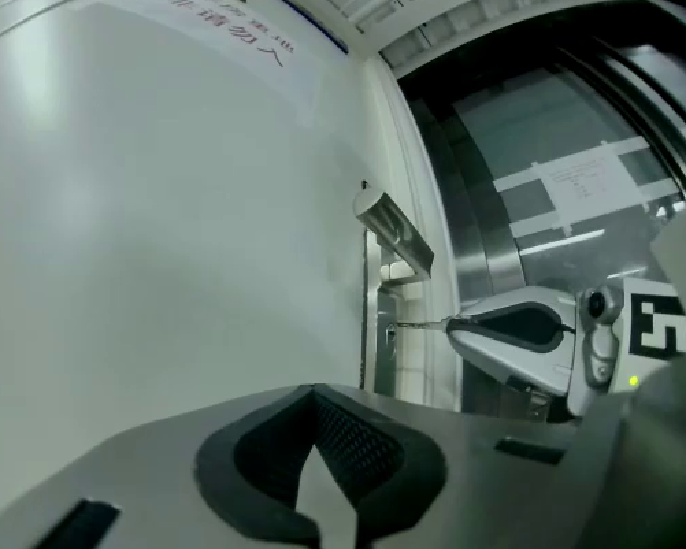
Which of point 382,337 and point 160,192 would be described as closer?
point 160,192

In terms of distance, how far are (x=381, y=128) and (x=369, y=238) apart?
0.339 meters

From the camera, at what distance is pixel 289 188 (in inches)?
6.32

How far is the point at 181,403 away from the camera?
0.071 meters

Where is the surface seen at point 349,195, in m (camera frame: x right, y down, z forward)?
(0.009, -0.093, 0.235)

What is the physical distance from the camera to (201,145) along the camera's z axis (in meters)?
0.104

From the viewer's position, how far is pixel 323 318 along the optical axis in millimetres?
162

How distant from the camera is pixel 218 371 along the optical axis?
9.0 centimetres

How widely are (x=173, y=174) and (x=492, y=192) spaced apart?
0.801m

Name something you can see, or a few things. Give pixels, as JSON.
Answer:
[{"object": "key", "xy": [423, 325]}]

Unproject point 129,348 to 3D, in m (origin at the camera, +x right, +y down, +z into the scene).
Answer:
(-0.093, 0.032, 0.059)

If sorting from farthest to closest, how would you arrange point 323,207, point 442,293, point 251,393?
1. point 442,293
2. point 323,207
3. point 251,393

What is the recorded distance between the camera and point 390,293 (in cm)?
23.2

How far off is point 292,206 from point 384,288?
12.6 centimetres

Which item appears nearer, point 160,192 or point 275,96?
point 160,192

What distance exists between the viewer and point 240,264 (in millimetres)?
114

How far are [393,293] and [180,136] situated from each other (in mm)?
240

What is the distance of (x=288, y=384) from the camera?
0.123m
